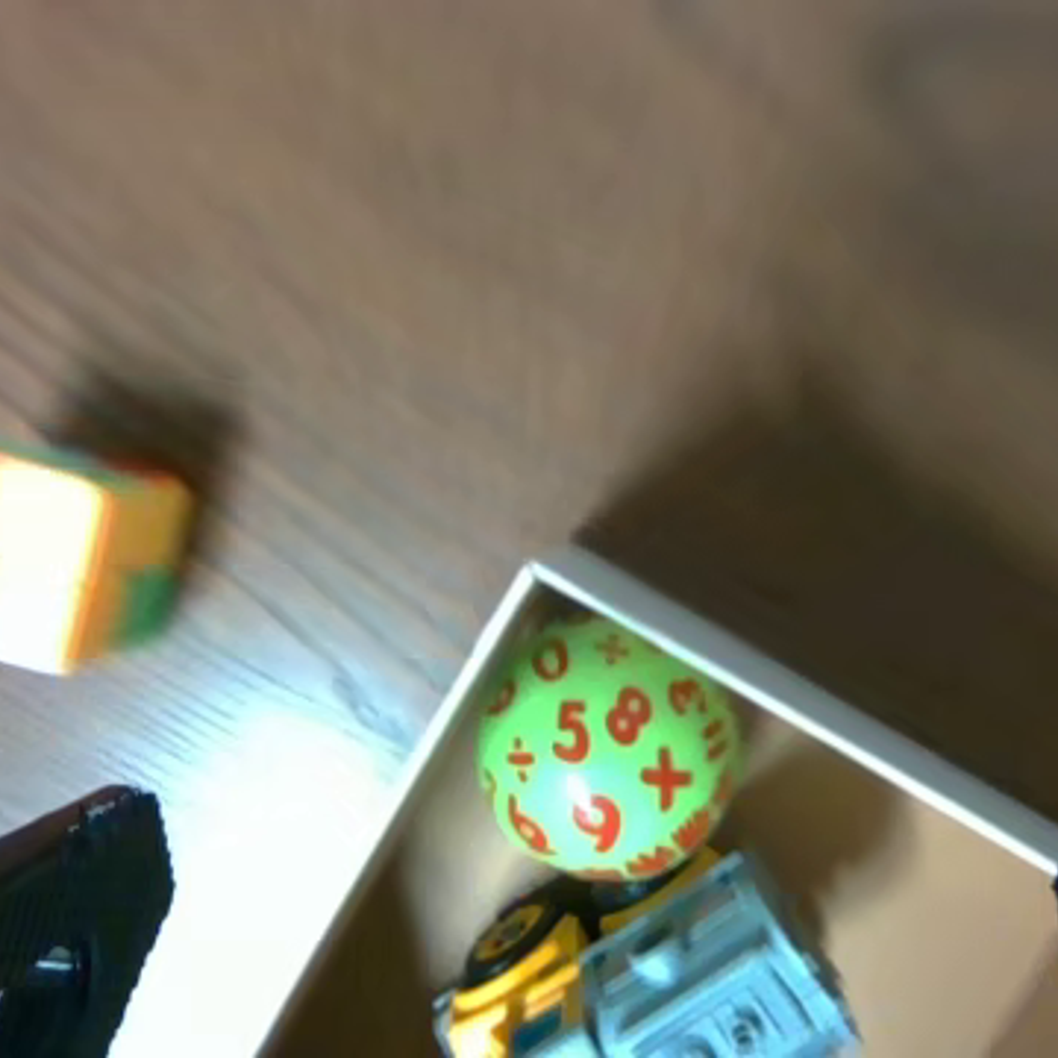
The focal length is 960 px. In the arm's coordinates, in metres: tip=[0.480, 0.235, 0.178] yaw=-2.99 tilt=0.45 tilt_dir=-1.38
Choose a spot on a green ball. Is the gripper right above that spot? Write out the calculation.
Green ball: at (609, 739)
Going straight down, the gripper lands at: (617, 691)
Error right in the image ~ -0.002 m
Error up in the image ~ -0.010 m
Image right, in the arm's axes = (cos(yaw), sin(yaw)) = (cos(-2.99), sin(-2.99)) = (-0.989, -0.151)
Image up, in the arm's axes = (-sin(yaw), cos(yaw)) = (0.151, -0.989)
Move = error right * image right + error up * image up = -0.002 * (-0.989, -0.151) + (-0.010) * (0.151, -0.989) = (0.000, 0.010) m
Target = tip + move = (0.480, 0.235) + (0.000, 0.010) = (0.480, 0.245) m
Distance to move = sqrt(0.000**2 + 0.010**2) = 0.010 m
Lined up (within 0.02 m)? 0.010 < 0.02, so yes
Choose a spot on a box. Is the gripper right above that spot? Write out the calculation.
Box: at (912, 856)
Going straight down, the gripper lands at: (617, 691)
Error right in the image ~ 0.086 m
Error up in the image ~ -0.058 m
Image right, in the arm's axes = (cos(yaw), sin(yaw)) = (cos(-2.99), sin(-2.99)) = (-0.989, -0.151)
Image up, in the arm's axes = (-sin(yaw), cos(yaw)) = (0.151, -0.989)
Move = error right * image right + error up * image up = 0.086 * (-0.989, -0.151) + (-0.058) * (0.151, -0.989) = (-0.094, 0.044) m
Target = tip + move = (0.480, 0.235) + (-0.094, 0.044) = (0.386, 0.279) m
Distance to move = sqrt((-0.094)**2 + 0.044**2) = 0.104 m
Lined up (within 0.02 m)? 0.104 >= 0.02, so no
